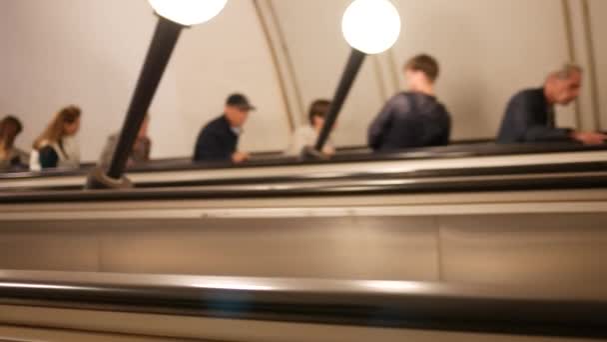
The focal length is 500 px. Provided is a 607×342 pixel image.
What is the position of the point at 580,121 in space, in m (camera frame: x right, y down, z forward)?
(3.34, -0.60, 6.05)

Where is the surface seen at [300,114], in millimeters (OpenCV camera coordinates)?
(-55, -886, 7887)

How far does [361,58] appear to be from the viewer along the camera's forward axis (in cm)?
256

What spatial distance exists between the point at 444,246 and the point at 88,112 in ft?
29.2

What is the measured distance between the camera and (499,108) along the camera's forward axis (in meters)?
6.46

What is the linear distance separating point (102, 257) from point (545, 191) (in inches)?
84.5

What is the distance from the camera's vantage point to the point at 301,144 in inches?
196

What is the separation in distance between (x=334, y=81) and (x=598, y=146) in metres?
5.26

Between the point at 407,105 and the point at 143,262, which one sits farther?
the point at 407,105

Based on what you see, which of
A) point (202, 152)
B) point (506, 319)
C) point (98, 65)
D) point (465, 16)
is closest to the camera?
point (506, 319)

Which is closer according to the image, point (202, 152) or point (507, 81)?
point (202, 152)

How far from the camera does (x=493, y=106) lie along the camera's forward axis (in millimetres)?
6488

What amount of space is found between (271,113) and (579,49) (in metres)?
4.37

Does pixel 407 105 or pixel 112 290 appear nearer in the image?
pixel 112 290

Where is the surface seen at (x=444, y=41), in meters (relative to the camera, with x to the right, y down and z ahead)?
(1.82, -1.67, 6.48)

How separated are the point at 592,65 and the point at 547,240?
4.98 meters

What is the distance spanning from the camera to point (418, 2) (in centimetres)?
642

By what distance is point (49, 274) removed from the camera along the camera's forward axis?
3.67 ft

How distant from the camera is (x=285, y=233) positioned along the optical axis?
7.46 ft

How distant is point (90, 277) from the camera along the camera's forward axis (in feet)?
3.46

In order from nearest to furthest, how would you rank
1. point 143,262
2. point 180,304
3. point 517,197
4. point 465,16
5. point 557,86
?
1. point 180,304
2. point 517,197
3. point 143,262
4. point 557,86
5. point 465,16

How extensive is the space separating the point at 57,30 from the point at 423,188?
914 centimetres

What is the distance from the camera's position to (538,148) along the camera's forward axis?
259 cm
